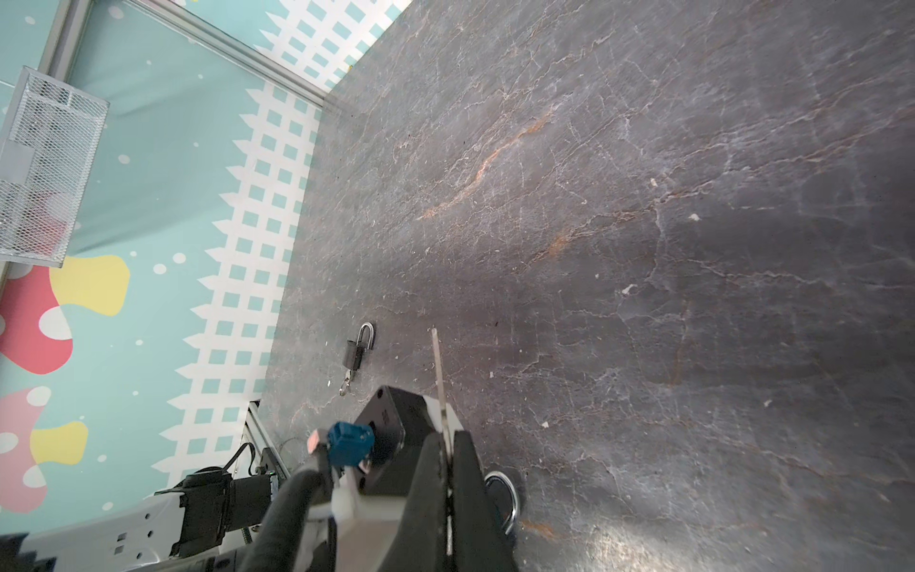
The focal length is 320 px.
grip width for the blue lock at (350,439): 1.8 centimetres
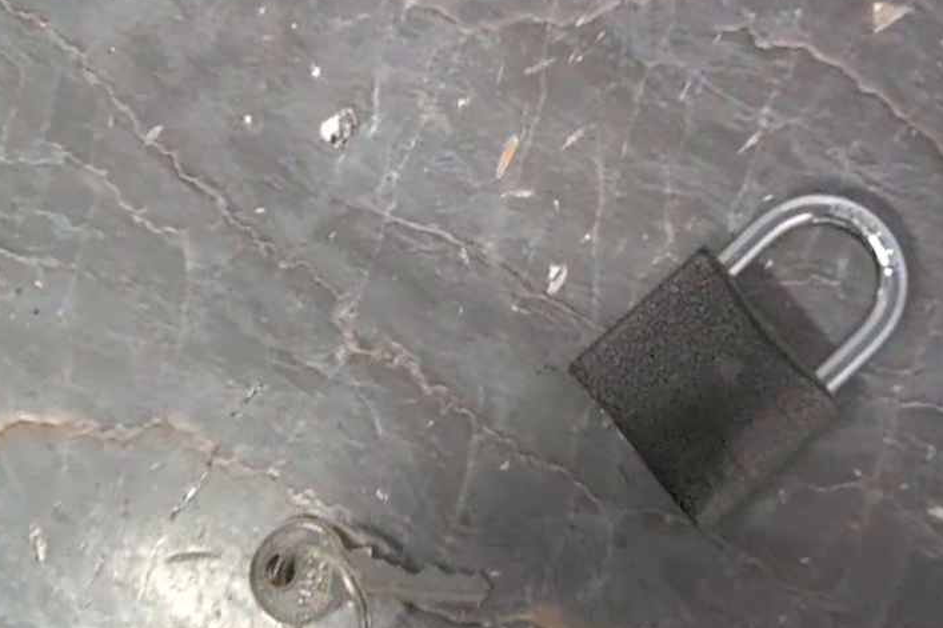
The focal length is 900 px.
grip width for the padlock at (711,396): 3.1 centimetres
